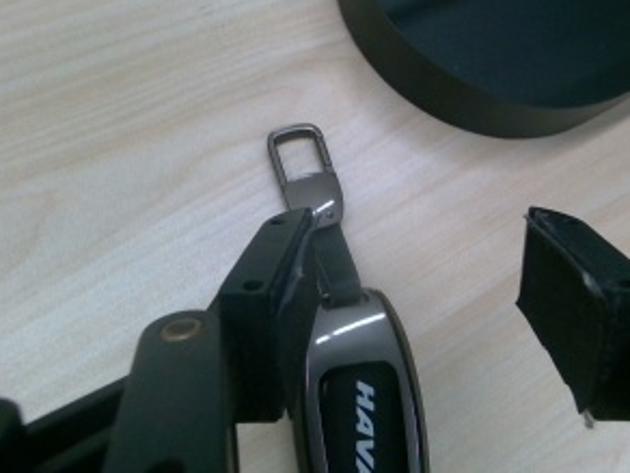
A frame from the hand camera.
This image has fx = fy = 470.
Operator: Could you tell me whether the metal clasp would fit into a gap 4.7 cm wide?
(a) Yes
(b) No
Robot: a
